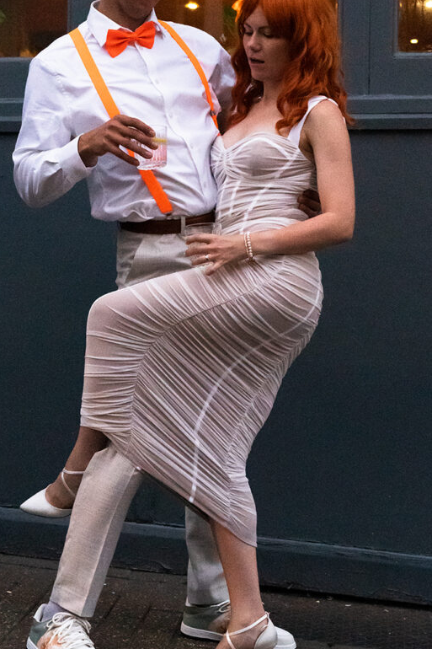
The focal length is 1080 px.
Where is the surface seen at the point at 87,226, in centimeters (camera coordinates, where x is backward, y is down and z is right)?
(-418, -38, -50)

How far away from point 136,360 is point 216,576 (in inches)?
33.5

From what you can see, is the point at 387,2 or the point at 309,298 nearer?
the point at 309,298

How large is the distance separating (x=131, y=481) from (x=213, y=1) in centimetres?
202

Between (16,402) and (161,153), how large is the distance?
167 centimetres

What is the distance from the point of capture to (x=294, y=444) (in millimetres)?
4075

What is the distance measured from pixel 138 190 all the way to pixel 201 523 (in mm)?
1106

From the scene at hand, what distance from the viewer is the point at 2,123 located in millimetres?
4184

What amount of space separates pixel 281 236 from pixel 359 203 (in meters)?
0.99

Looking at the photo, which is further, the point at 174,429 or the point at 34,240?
the point at 34,240

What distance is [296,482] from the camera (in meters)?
4.08

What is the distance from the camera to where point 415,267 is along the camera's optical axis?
393 centimetres

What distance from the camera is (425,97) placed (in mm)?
3884

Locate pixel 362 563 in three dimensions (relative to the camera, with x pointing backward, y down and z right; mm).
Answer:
(-3997, 874, 536)

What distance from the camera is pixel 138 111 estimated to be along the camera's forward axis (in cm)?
331

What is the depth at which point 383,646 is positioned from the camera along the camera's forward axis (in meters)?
3.61

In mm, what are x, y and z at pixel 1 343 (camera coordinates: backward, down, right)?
(-4296, 76, -858)

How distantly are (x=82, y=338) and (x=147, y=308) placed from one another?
114 cm

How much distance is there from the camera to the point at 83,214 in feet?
13.7

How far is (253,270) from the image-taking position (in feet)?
10.2

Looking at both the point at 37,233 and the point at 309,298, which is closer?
the point at 309,298
